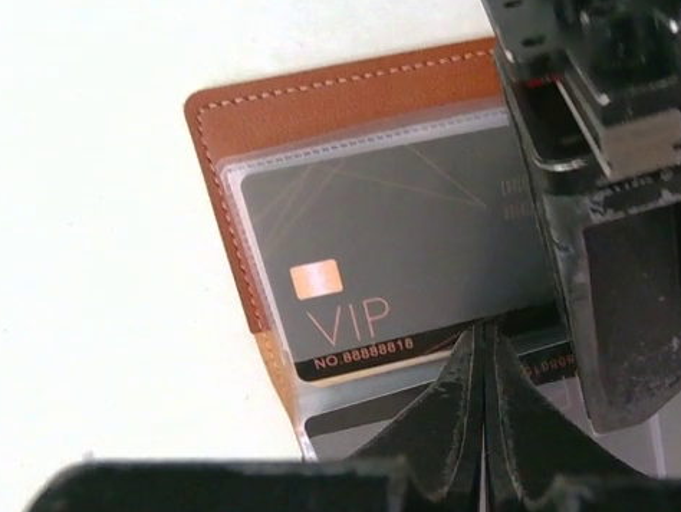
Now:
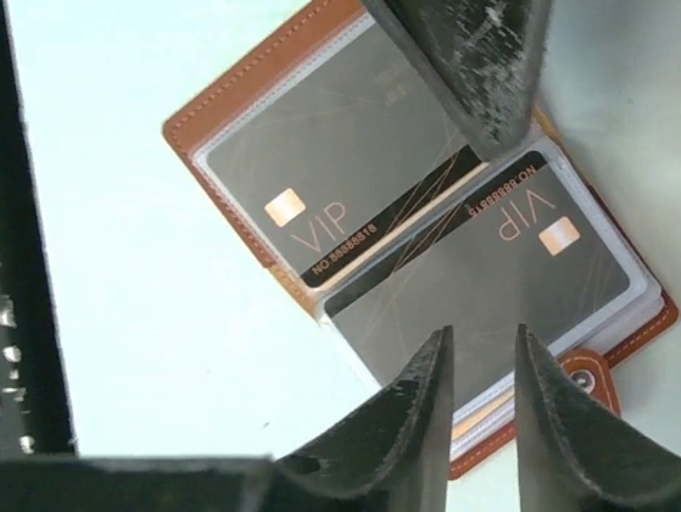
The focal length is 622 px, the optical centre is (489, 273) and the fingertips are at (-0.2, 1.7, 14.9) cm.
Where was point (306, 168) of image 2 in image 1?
[366, 246]
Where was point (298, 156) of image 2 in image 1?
[364, 227]
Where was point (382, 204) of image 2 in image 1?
[436, 323]
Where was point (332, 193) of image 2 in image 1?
[383, 287]
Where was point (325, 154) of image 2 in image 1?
[398, 240]
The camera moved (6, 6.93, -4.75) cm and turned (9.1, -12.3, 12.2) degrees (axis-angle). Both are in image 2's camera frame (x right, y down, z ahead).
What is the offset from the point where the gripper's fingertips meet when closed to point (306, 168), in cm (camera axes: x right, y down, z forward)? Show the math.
Same point in image 1: (366, 246)
Lens distortion: small
With the camera's turn undone = (366, 246) rotated by (-9.1, 12.3, -12.2) degrees = (508, 357)
Disparity in x = 508 - 306 = 202 px
Pixels from centre = 508 - 489 = 19 px
Depth = (focal length * move right - pixels from centre * move ahead) / disparity = (622 * 6 - 19 * (-4.75)) / 202 = (3732 - (-90.25)) / 202 = 3822.25 / 202 = 18.9 cm
Right of the camera = (x - centre x) * depth / focal length = (306 - 489) * 18.9 / 622 = -5.6 cm
Down from the camera = (y - centre y) * depth / focal length = (168 - 273) * 18.9 / 622 = -3.2 cm
From the fingertips = (right, down, depth) - fingertips = (-5.6, -3.2, 18.9) - (-0.2, 1.7, 14.9) = (-5.4, -4.9, 4.0) cm
Would closing now pinch that exact spot? no
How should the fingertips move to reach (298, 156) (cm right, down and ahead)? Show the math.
Same point in image 1: (364, 227)
Lens distortion: small
With the camera's turn undone = (364, 227) rotated by (-9.1, 12.3, -12.2) degrees = (502, 339)
Disparity in x = 502 - 298 = 204 px
Pixels from centre = 502 - 489 = 13 px
Depth = (focal length * move right - pixels from centre * move ahead) / disparity = (622 * 6 - 13 * (-4.75)) / 204 = (3732 - (-61.75)) / 204 = 3793.75 / 204 = 18.6 cm
Right of the camera = (x - centre x) * depth / focal length = (298 - 489) * 18.6 / 622 = -5.7 cm
Down from the camera = (y - centre y) * depth / focal length = (156 - 273) * 18.6 / 622 = -3.5 cm
From the fingertips = (right, down, depth) - fingertips = (-5.7, -3.5, 18.6) - (-0.2, 1.7, 14.9) = (-5.5, -5.2, 3.7) cm
Would closing now pinch that exact spot? no
